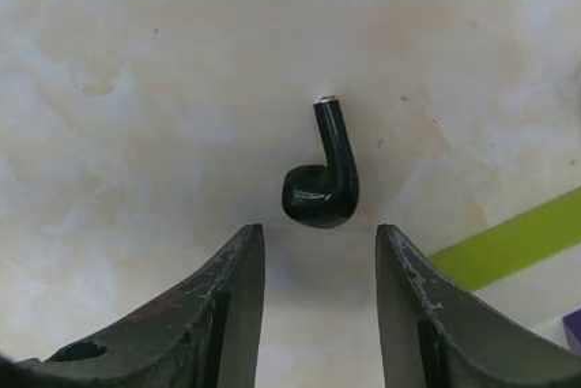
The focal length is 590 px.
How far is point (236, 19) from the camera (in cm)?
12.8
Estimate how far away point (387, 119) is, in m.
0.145
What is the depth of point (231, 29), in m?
0.128
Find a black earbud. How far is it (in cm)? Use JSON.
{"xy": [320, 187], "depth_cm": 14.5}
